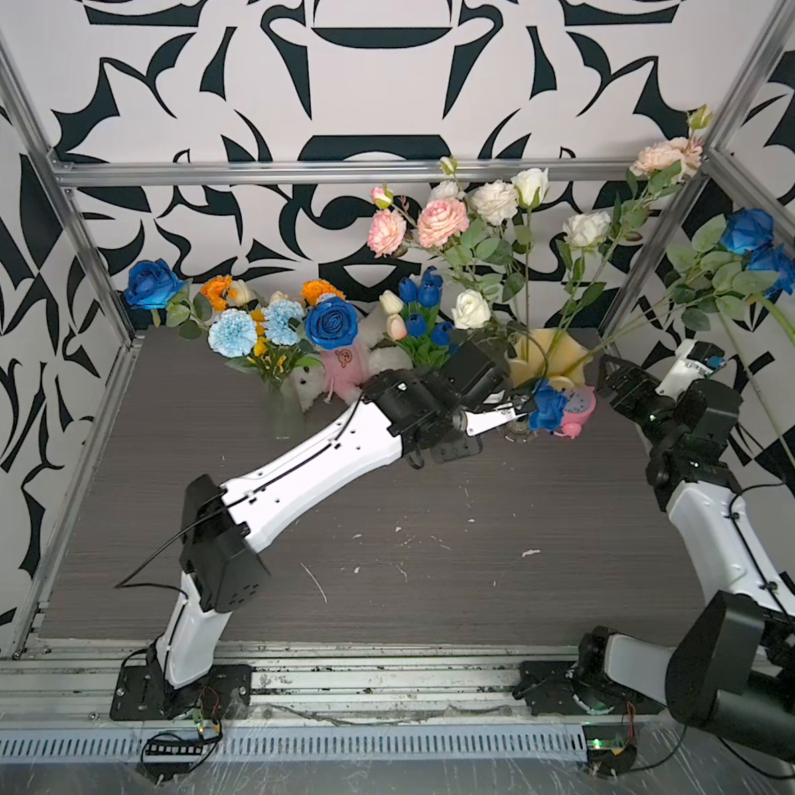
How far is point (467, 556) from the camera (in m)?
0.895
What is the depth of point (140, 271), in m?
0.638
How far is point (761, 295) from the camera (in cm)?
67.7
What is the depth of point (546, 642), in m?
0.805
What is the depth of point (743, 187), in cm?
83.2
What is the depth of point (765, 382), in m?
0.821
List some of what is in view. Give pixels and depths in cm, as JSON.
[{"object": "clear glass vase", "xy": [282, 425], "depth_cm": 100.4}]
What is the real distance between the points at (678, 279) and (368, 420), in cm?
54.8
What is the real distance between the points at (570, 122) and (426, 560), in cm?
82.3
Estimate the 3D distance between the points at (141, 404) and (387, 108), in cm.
76.7
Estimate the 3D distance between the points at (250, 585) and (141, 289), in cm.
37.7
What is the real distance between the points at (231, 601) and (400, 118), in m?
0.817
